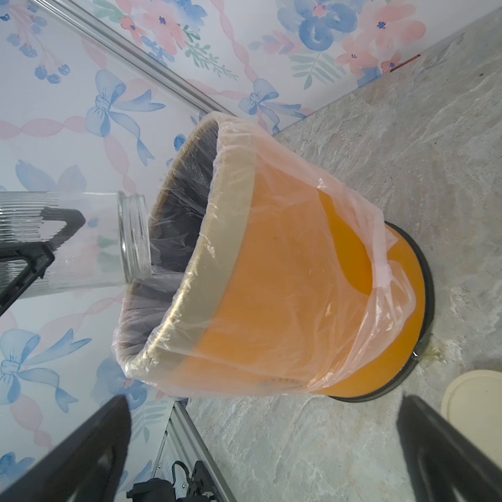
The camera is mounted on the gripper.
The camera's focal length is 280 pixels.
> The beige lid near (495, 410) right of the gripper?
Yes.
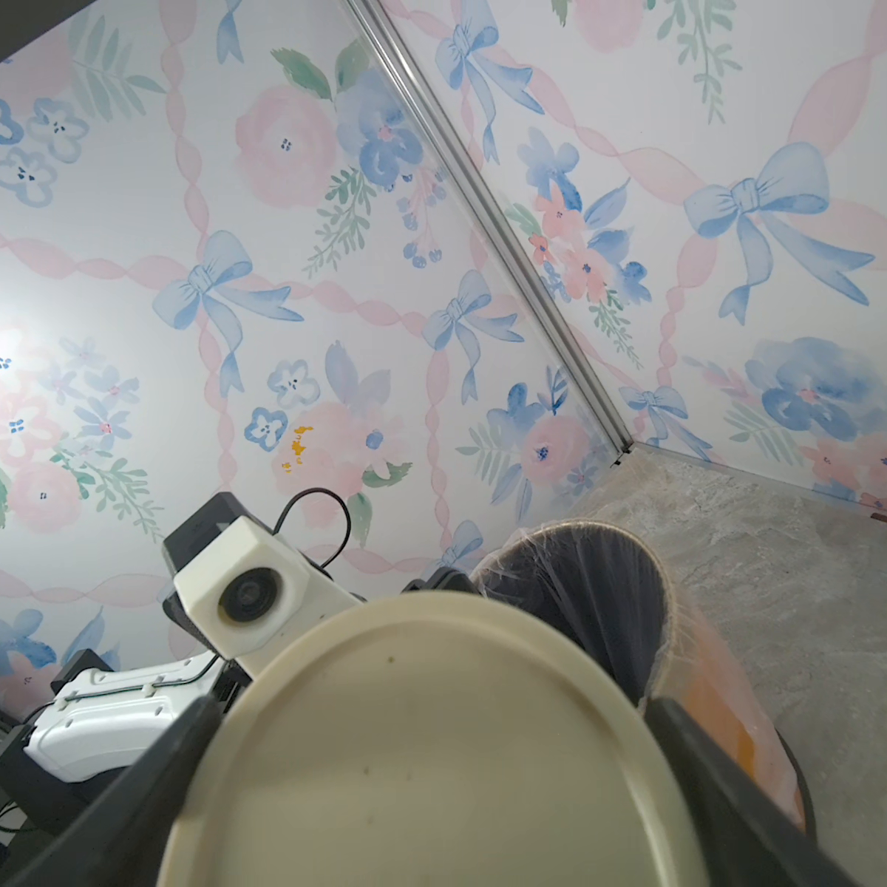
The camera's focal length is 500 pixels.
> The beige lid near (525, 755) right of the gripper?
Yes.
